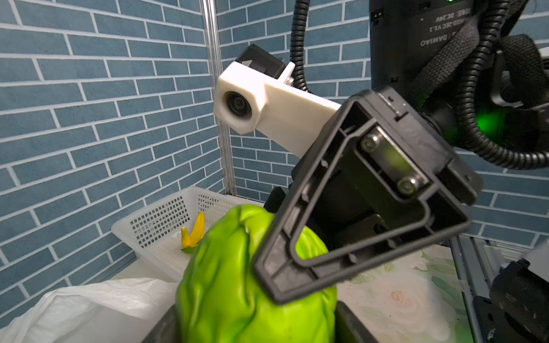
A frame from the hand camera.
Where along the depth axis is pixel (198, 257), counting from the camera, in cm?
around 8.3 cm

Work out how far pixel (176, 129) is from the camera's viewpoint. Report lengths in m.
around 0.681 m

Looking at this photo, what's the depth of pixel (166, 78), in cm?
around 63.5 cm

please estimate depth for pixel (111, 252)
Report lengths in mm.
around 534 mm

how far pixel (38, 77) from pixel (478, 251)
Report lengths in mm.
around 1014 mm

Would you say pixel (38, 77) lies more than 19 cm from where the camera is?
yes

